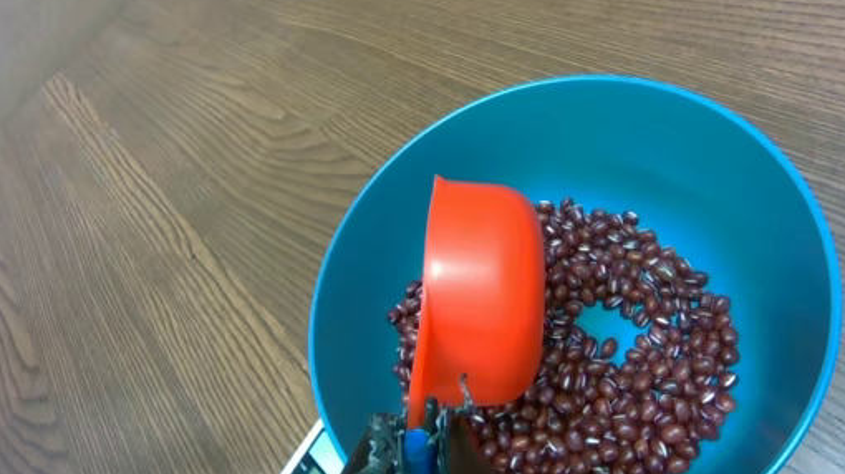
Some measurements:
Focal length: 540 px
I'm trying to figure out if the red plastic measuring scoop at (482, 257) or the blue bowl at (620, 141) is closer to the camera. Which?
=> red plastic measuring scoop
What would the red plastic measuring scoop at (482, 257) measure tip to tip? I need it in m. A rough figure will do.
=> 0.06
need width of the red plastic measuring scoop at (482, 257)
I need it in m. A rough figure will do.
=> 0.03
